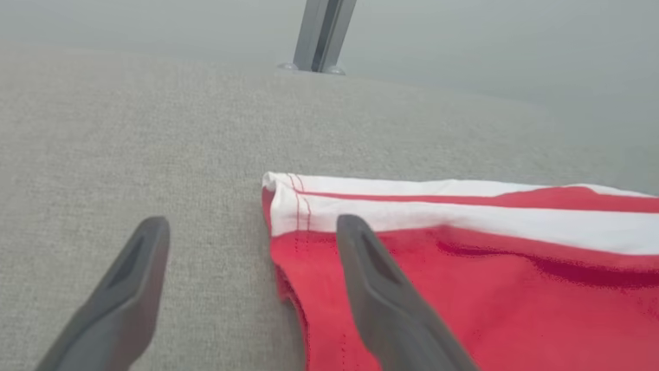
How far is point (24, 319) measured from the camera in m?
0.14

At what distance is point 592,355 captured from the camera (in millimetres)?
191

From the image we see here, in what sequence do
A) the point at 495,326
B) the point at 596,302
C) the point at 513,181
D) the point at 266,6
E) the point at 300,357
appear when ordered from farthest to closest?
the point at 266,6 > the point at 513,181 > the point at 596,302 > the point at 495,326 > the point at 300,357

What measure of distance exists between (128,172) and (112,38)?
47.6 cm

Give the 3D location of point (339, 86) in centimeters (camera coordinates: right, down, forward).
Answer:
(0.7, -8.4, 36.7)

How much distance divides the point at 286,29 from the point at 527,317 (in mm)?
541

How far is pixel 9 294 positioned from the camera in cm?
14.7

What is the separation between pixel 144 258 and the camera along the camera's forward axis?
82 millimetres

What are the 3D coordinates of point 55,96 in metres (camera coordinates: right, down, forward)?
(-0.179, -0.059, 0.253)

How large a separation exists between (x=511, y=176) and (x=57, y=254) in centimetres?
28.0

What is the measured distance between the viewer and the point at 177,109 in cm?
27.5

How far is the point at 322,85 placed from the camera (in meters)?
0.36

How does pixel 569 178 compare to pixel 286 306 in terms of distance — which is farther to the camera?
pixel 569 178

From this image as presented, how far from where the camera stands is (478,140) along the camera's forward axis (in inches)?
13.42

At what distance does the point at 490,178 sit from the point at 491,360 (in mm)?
149

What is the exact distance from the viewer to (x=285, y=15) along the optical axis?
2.021 feet

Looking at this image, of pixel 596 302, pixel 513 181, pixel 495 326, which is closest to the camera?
pixel 495 326

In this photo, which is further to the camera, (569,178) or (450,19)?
(450,19)

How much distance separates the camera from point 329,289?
0.549 feet

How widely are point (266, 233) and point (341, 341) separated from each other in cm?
7.8

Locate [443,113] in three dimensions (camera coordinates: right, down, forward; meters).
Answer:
(0.091, -0.059, 0.367)

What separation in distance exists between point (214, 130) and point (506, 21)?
57.7 centimetres

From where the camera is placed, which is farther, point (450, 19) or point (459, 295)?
point (450, 19)
